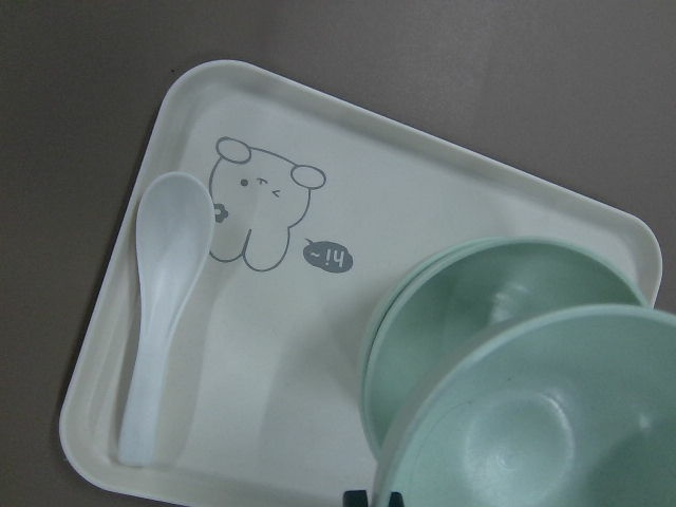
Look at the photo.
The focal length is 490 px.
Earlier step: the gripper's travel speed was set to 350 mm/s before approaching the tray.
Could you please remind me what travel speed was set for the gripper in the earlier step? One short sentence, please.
The gripper's travel speed was set to 350 mm/s.

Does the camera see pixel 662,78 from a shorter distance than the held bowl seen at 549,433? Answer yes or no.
No.

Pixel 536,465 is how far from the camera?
Pixel 536,465 has a depth from the camera of 8.2 inches.

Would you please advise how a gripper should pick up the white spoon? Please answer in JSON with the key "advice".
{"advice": "Please grasp the spoon gently across its narrow handle, then lift it straight up so it does not scrape the tray."}

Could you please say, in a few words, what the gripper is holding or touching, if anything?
The rim of a pale green bowl.

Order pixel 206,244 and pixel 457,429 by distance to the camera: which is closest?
Of pixel 206,244 and pixel 457,429, the lower depth value goes to pixel 457,429.

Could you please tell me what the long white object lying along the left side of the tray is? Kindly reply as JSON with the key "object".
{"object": "spoon"}

